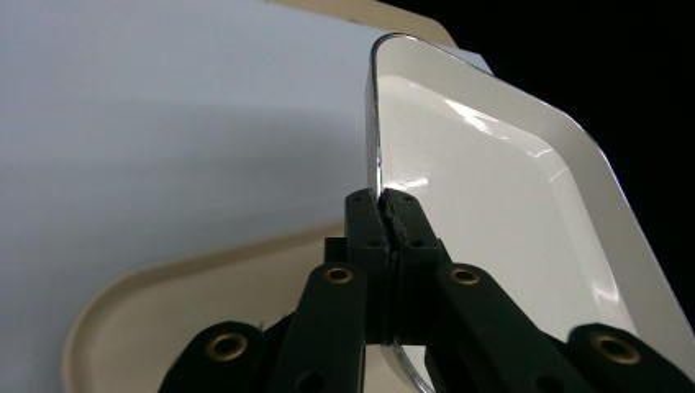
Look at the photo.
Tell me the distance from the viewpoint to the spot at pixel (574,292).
19.7 cm
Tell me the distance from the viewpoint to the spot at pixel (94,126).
19.7 cm
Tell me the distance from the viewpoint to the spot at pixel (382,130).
18.7 cm
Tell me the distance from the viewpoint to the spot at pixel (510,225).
19.8 cm
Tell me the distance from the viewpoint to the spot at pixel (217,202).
21.6 cm
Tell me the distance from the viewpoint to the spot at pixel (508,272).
18.1 cm
